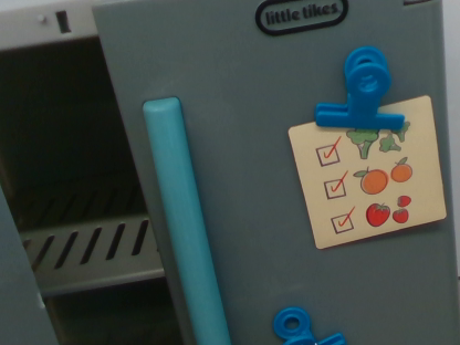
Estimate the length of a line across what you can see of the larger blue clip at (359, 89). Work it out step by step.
Real size ≈ 4.3 cm
Edge pixels: (359, 48), (359, 128)
Size in the image = 128 − 48 = 80 px
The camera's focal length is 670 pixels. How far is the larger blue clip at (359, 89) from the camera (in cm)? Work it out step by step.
Depth = focal length × real size ÷ size in the image = 670 × 4.3 ÷ 80 = 36.0 cm
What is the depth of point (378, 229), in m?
0.398
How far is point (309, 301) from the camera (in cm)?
41.1
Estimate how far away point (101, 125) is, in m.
0.624
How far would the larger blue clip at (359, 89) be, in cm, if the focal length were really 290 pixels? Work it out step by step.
Depth = focal length × real size ÷ size in the image = 290 × 4.3 ÷ 80 = 15.6 cm
